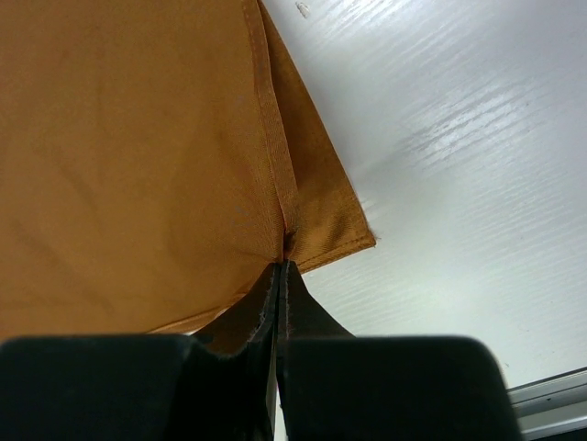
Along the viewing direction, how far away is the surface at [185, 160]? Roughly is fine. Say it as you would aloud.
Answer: Eight inches
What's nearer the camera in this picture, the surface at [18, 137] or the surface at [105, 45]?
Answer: The surface at [105, 45]
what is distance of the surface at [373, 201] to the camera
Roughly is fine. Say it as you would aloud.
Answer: Seven inches
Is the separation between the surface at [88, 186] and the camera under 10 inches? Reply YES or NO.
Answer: YES
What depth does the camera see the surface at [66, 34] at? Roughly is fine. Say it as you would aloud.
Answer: Seven inches
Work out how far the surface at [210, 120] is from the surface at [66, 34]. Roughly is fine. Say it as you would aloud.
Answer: Three inches
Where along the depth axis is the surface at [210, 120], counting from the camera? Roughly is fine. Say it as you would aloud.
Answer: Seven inches
